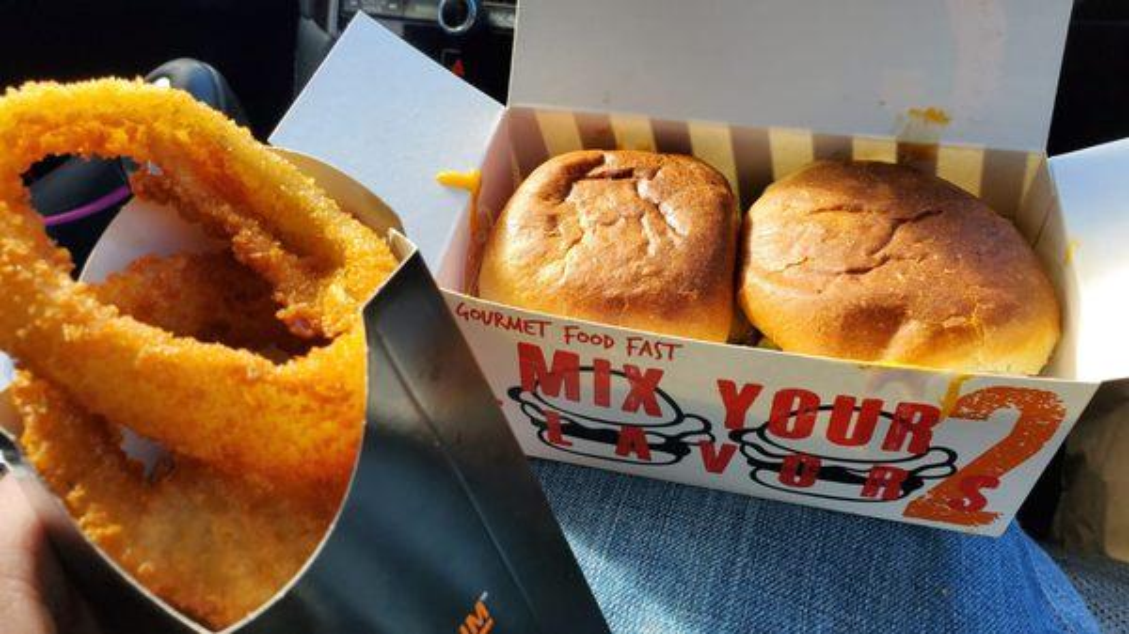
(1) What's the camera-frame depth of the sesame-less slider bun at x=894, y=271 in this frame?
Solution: roughly 0.365 meters
